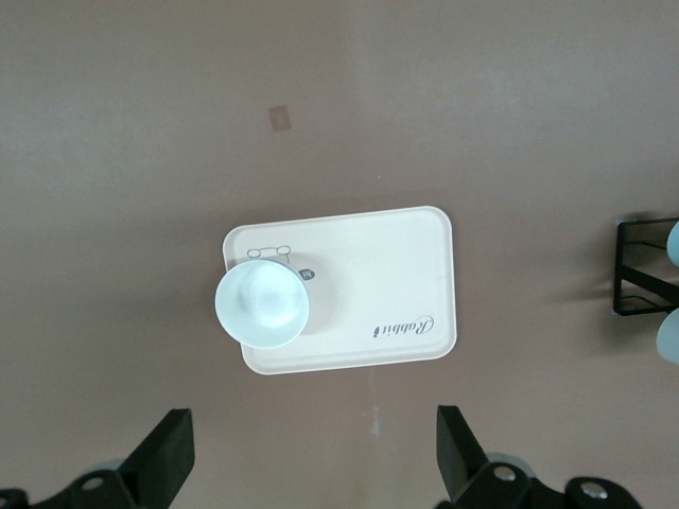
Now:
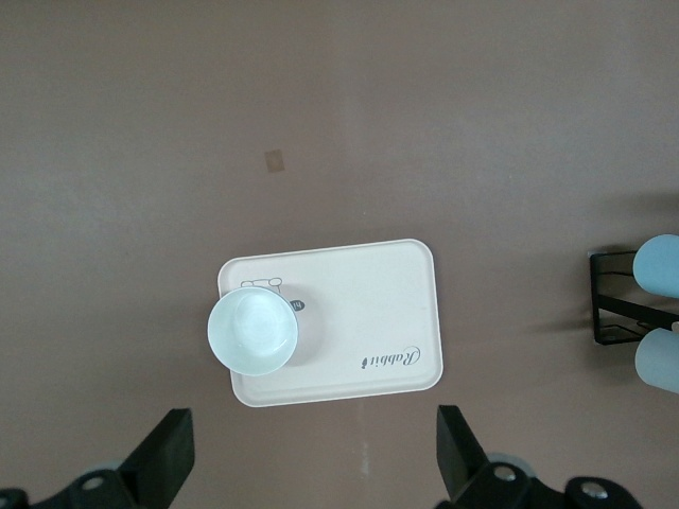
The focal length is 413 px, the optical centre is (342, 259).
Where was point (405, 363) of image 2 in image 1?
[418, 332]
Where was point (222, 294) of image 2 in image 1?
[228, 263]
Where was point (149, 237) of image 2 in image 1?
[146, 202]
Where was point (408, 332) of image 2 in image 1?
[422, 302]
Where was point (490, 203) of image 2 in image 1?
[516, 166]
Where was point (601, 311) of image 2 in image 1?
[623, 282]
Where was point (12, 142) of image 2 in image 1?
out of view
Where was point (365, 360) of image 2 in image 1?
[377, 328]
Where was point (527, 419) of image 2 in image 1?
[538, 385]
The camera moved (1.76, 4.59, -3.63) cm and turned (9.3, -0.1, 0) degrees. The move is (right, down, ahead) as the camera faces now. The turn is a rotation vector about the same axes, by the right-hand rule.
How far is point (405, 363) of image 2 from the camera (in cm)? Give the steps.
Match in image 1: (418, 332)
Lens distortion: small
Corrected for the turn = (418, 332) rotated by (-9.3, 0.1, 0) degrees = (422, 404)
Parallax in y = 404 - 363 = 41 px
Pixels from centre = 404 - 259 = 145 px
Depth = (focal length · move down - pixels from centre · move ahead) / parallax = (413 · 4.59 - 145 · (-3.63)) / 41 = (1895.67 - (-526.35)) / 41 = 2422.02 / 41 = 59.1 cm
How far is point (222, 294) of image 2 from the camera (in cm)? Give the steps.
Match in image 1: (228, 263)
Lens distortion: small
Corrected for the turn = (228, 263) rotated by (-9.3, 0.1, 0) degrees = (227, 331)
Parallax in y = 331 - 294 = 37 px
Pixels from centre = 331 - 259 = 72 px
Depth = (focal length · move down - pixels from centre · move ahead) / parallax = (413 · 4.59 - 72 · (-3.63)) / 37 = (1895.67 - (-261.36)) / 37 = 2157.03 / 37 = 58.3 cm
